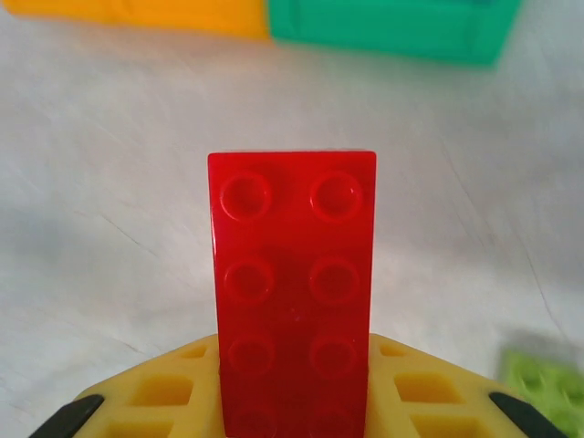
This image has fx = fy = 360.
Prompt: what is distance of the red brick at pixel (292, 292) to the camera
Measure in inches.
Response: about 2.6 inches

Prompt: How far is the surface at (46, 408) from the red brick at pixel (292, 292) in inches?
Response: about 11.8 inches

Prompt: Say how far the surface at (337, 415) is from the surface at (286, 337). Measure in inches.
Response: about 0.8 inches

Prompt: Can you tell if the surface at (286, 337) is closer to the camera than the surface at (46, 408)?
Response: yes

